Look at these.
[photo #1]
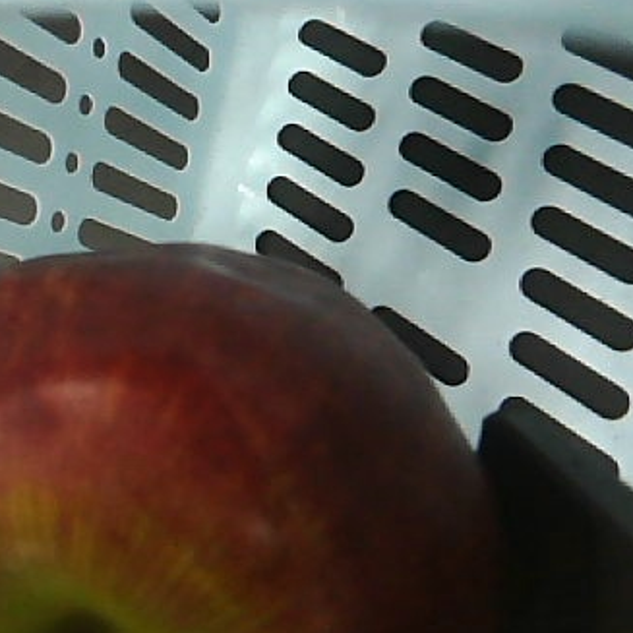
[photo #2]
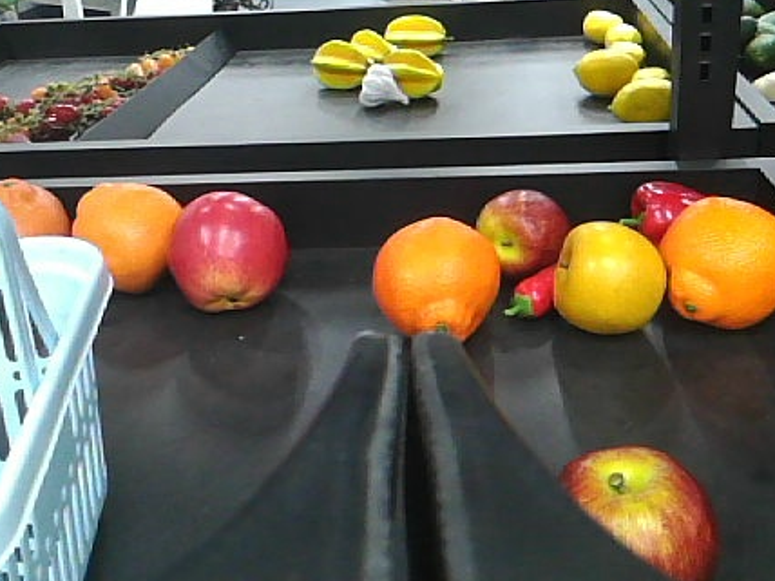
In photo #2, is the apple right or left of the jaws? right
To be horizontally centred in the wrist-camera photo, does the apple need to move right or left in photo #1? right
